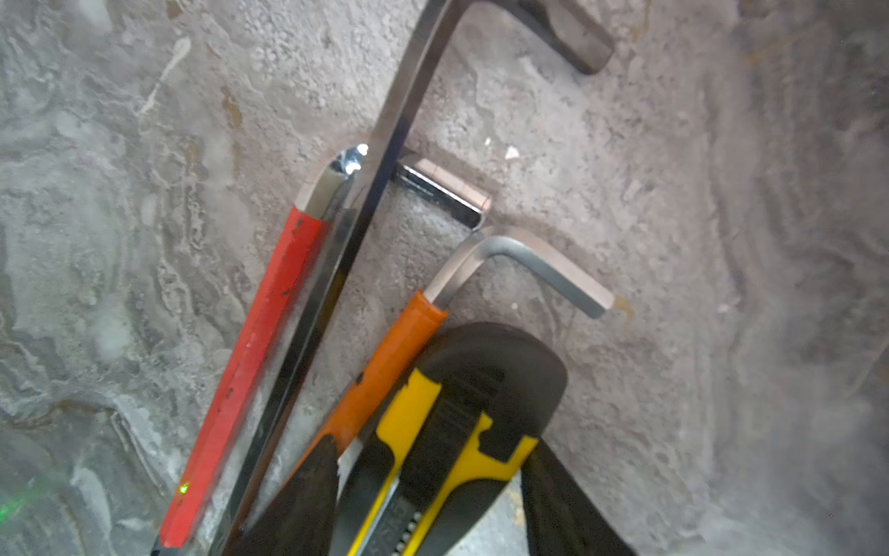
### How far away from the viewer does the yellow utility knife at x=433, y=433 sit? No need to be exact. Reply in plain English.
The z-distance from the camera to the yellow utility knife at x=433, y=433 is 8 cm.

